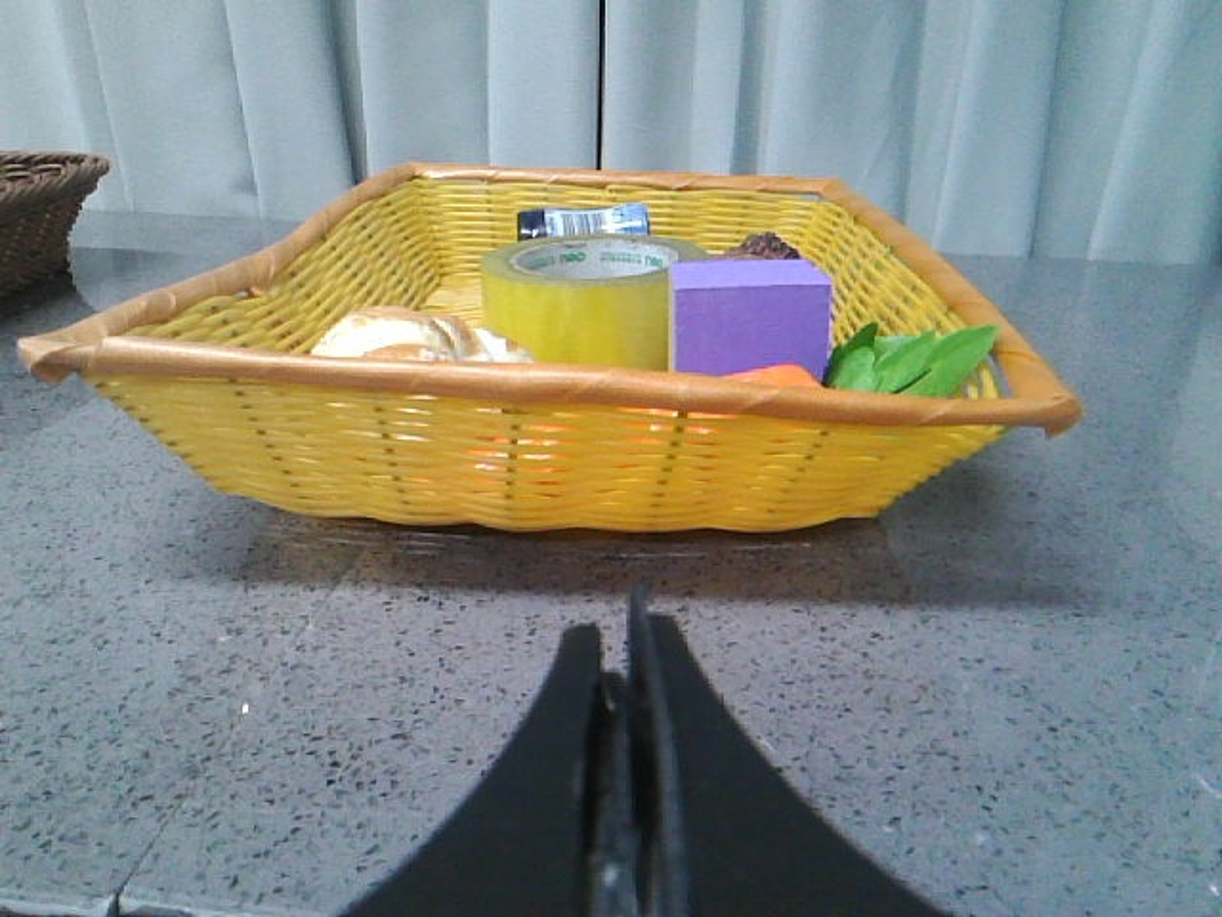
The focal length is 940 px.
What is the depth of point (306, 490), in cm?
28.7
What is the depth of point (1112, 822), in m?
0.21
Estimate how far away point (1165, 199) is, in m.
0.70
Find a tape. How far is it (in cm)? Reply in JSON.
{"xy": [581, 297], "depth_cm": 40.5}
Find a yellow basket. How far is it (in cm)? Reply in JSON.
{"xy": [552, 432], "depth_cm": 26.1}
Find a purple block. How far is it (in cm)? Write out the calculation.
Position in the image: (747, 316)
Opposite edges: (673, 313), (833, 319)
Size in pixels = sqrt((833 - 673)**2 + (319 - 313)**2) = 160 px
Actual size ~ 6.0 cm
Distance = focal length * actual size / size in pixels = 940 * 6.0 / 160 = 35.2 cm
